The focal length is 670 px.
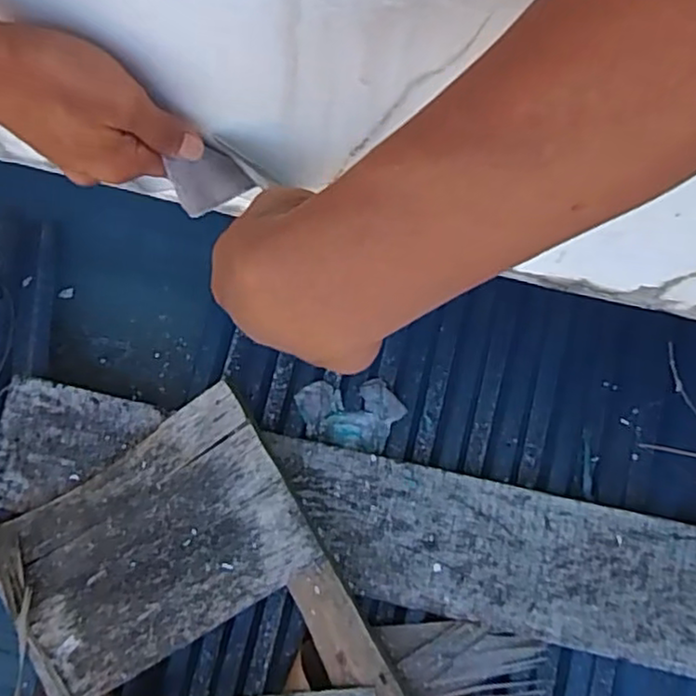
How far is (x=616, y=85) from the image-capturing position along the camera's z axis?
0.172m

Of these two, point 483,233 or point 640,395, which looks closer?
point 483,233

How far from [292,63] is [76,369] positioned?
88.1 centimetres

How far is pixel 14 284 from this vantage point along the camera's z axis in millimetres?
1056

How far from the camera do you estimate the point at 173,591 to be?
3.027 ft

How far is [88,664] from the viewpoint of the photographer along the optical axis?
919mm

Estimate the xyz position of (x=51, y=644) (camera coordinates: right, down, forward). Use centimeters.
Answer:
(-40.4, 39.9, 91.4)

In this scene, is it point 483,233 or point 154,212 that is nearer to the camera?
point 483,233

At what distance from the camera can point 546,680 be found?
3.209 feet

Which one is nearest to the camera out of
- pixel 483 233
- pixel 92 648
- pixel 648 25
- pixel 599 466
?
pixel 648 25

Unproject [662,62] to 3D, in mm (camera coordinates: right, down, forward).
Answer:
(78, -71, 165)

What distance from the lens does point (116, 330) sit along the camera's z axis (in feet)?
3.549

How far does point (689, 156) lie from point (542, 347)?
2.866 feet

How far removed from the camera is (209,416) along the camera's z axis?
3.100 ft

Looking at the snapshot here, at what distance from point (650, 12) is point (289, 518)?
2.761ft

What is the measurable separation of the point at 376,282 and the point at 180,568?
813mm

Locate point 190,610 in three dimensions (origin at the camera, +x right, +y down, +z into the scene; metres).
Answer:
(-0.217, 0.355, 0.923)

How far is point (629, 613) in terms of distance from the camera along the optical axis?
0.959 meters

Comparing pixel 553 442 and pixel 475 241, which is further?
pixel 553 442

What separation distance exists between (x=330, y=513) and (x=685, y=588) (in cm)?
49.9

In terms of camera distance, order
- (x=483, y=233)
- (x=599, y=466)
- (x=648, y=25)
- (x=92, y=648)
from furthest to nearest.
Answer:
(x=599, y=466), (x=92, y=648), (x=483, y=233), (x=648, y=25)

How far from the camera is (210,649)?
3.266 feet

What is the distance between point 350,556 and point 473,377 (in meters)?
0.321
